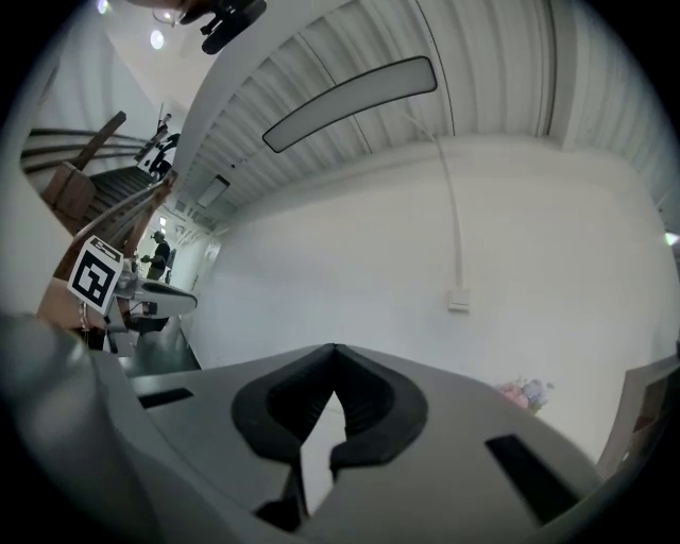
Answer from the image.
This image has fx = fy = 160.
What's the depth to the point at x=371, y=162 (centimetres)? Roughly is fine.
The point at x=371, y=162 sits about 124 centimetres away.

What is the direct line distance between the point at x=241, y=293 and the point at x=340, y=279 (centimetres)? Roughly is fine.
About 113 centimetres, straight-line.

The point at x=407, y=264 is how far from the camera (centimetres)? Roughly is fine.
76 centimetres, roughly.

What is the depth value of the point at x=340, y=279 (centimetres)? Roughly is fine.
93 centimetres.

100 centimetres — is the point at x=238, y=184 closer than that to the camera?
no

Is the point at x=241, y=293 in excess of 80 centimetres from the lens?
yes

